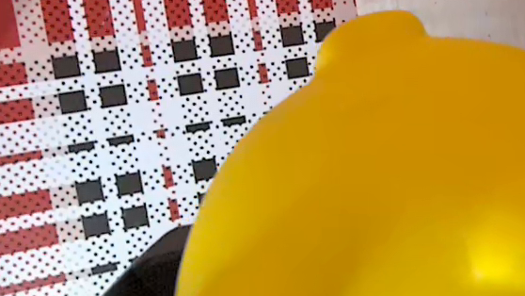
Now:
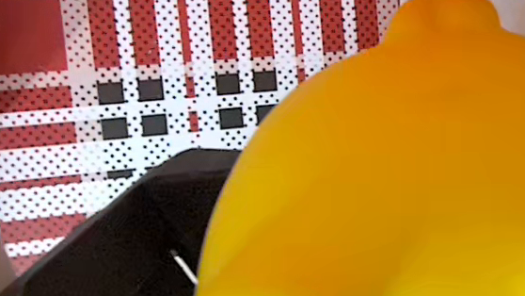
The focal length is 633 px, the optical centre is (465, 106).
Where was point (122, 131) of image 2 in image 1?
[81, 104]
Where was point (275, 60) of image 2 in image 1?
[230, 24]
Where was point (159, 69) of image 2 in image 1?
[114, 40]
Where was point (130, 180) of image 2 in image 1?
[92, 158]
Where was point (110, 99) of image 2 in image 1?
[66, 73]
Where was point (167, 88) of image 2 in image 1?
[123, 58]
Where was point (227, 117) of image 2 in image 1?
[186, 83]
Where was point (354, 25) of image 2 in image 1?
out of view
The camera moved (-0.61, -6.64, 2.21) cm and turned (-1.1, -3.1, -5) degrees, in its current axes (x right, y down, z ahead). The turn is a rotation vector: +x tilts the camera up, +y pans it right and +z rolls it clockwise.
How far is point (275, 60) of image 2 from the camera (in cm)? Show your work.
In image 1: (230, 24)
Lens distortion: small, but non-square pixels can throw off triangulation
Estimated depth ≈ 63.1 cm
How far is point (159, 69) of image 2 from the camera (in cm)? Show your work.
In image 1: (114, 40)
Lens distortion: small
Without the rotation = (114, 40) rotated by (1.1, 3.1, 5) degrees = (164, 2)
Disparity in y = 2 − 69 = -67 px
Pixels from centre = 2 − 106 = -104 px
Depth = (focal length × move down − pixels from centre × move ahead) / disparity = (633 × (-6.64) − (-104) × 2.21) / (-67) = (-4203.12 − (-229.84)) / (-67) = -3973.28 / (-67) = 59.3 cm
